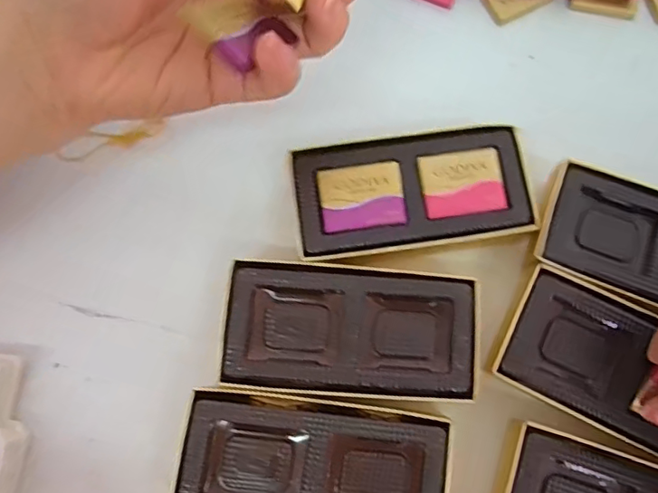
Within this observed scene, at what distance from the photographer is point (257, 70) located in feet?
0.70

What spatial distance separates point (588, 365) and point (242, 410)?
0.16 m

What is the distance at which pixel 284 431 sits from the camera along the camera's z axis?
248 millimetres

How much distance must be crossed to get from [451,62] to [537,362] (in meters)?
0.18

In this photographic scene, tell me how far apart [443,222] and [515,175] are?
0.04 meters

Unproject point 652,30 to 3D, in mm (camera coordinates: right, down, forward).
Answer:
(191, -128, 304)

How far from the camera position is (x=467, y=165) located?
26.4 cm

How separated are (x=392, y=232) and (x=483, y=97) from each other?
10.9cm

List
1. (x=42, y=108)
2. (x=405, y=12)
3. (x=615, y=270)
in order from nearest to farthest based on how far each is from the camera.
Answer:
(x=42, y=108) < (x=615, y=270) < (x=405, y=12)

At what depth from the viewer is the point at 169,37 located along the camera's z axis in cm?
23.4

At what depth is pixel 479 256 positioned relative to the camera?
0.28 m

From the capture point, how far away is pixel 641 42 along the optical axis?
0.994 feet

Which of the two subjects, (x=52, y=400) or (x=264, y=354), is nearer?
(x=264, y=354)

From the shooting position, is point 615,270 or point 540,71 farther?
point 540,71

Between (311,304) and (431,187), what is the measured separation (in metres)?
0.08

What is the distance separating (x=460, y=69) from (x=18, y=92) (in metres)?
0.22

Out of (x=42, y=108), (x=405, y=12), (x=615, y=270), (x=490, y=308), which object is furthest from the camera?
(x=405, y=12)

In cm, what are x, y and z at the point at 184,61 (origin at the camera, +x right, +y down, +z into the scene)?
(-5.8, -7.5, 23.5)

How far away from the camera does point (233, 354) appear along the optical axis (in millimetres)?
253

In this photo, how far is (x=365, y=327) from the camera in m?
0.26

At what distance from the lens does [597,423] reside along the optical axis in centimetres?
23.9

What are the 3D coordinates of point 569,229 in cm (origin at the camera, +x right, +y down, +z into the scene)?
(11.8, -0.8, 25.9)
